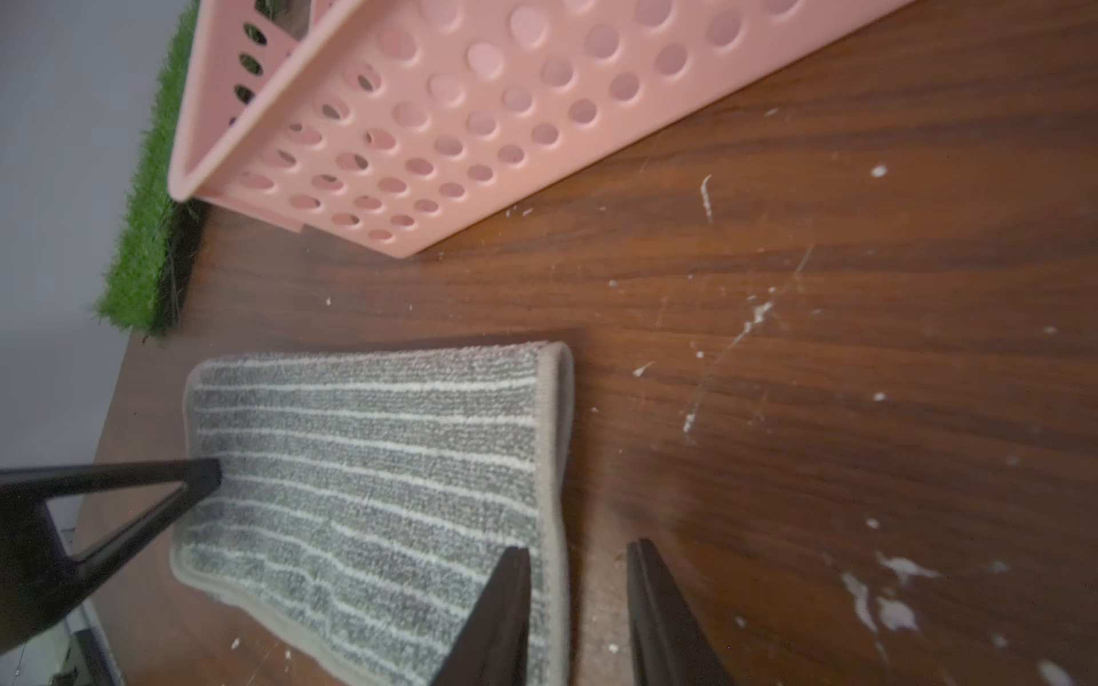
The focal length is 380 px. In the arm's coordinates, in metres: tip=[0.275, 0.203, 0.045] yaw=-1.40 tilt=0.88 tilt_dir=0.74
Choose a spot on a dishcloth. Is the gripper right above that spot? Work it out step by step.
Dishcloth: pixel (369, 463)
Where the gripper would land: (614, 539)
Error right in the image ≈ -0.111 m
Error up in the image ≈ 0.019 m
Image right, in the arm's axes = (cos(yaw), sin(yaw)) = (cos(-1.40), sin(-1.40)) = (0.170, -0.985)
Image up, in the arm's axes = (-sin(yaw), cos(yaw)) = (0.985, 0.170)
Move = error right · image right + error up · image up = -0.111 · (0.170, -0.985) + 0.019 · (0.985, 0.170) = (0.000, 0.113) m
New position = tip + move = (0.275, 0.203) + (0.000, 0.113) = (0.275, 0.316) m
Distance to move = √(0.000² + 0.113²) = 0.113 m
Lined up (within 0.02 m)? 0.113 ≥ 0.02, so no
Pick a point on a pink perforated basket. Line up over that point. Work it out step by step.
Pink perforated basket: pixel (474, 120)
Where the gripper would land: (614, 539)
Error right in the image ≈ -0.024 m
Error up in the image ≈ 0.122 m
Image right, in the arm's axes = (cos(yaw), sin(yaw)) = (cos(-1.40), sin(-1.40)) = (0.170, -0.985)
Image up, in the arm's axes = (-sin(yaw), cos(yaw)) = (0.985, 0.170)
Move = error right · image right + error up · image up = -0.024 · (0.170, -0.985) + 0.122 · (0.985, 0.170) = (0.116, 0.044) m
New position = tip + move = (0.275, 0.203) + (0.116, 0.044) = (0.391, 0.247) m
Distance to move = √(0.116² + 0.044²) = 0.124 m
Lined up already (within 0.02 m)? 0.124 ≥ 0.02, so no
